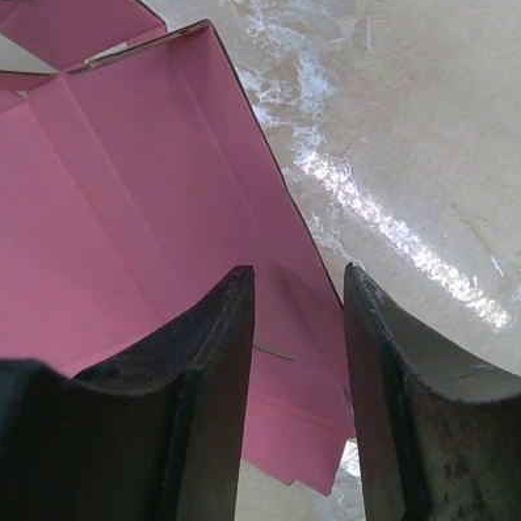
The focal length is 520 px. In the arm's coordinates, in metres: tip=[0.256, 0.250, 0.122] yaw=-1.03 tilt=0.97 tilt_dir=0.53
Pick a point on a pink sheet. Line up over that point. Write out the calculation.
Pink sheet: pixel (53, 218)
Spot straight below the gripper: (294, 270)
Offset right in the image ~ -0.114 m
Offset up in the image ~ 0.024 m
Image right, in the arm's axes = (cos(yaw), sin(yaw)) = (cos(-1.03), sin(-1.03)) = (0.515, -0.857)
Image up, in the arm's axes = (-sin(yaw), cos(yaw)) = (0.857, 0.515)
Move = offset right * image right + offset up * image up = -0.114 * (0.515, -0.857) + 0.024 * (0.857, 0.515) = (-0.038, 0.110) m
Target = tip + move = (0.256, 0.250) + (-0.038, 0.110) = (0.218, 0.360) m
Length of the move = sqrt((-0.038)**2 + 0.110**2) = 0.116 m
Lined up to begin with (within 0.02 m)? 0.116 >= 0.02, so no
